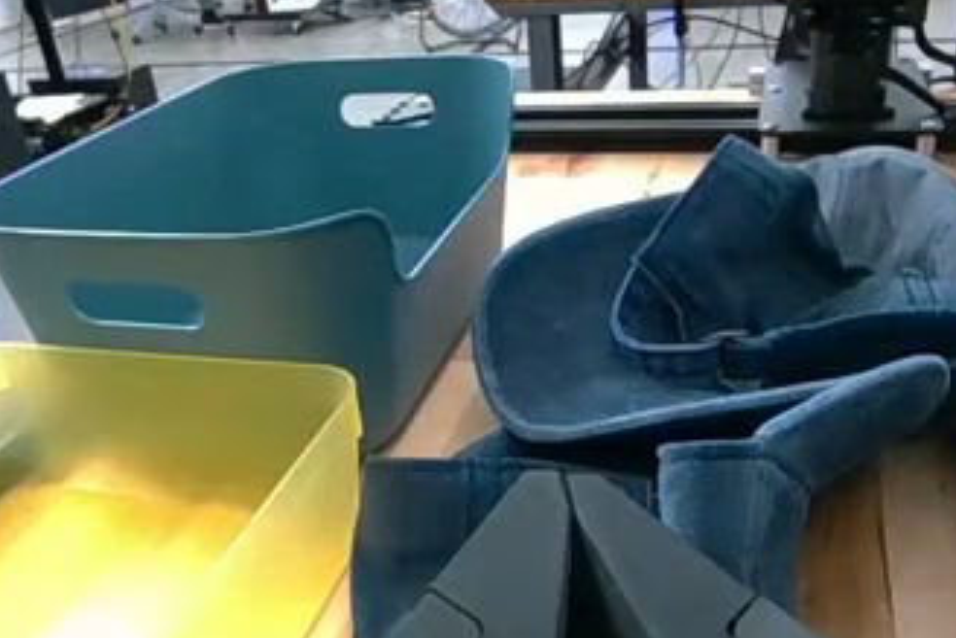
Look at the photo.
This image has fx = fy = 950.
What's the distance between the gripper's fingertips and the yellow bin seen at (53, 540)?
The fingertips are 34.1cm from the yellow bin.
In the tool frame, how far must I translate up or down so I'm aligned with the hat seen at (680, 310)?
In gripper coordinates, the vertical correction needed to align with the hat seen at (680, 310) is 7.1cm down.
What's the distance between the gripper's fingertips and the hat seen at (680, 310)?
The fingertips are 33.7cm from the hat seen at (680, 310).
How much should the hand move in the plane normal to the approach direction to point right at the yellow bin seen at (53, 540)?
To center the yellow bin seen at (53, 540) on the tool axis, the gripper moves 19.1cm left and 14.7cm down.
